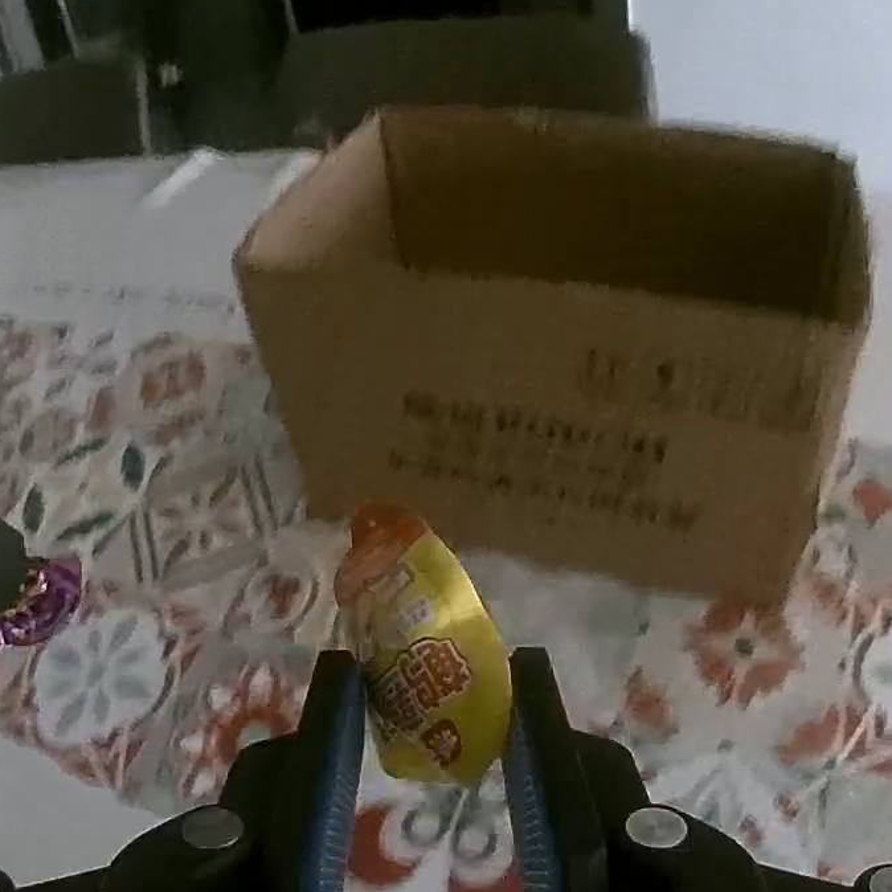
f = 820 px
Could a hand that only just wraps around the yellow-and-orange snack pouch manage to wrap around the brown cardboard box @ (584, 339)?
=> No.
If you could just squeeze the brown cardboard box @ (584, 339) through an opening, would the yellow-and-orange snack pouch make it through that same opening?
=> Yes.
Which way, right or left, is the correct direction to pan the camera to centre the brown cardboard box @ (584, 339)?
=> Right.
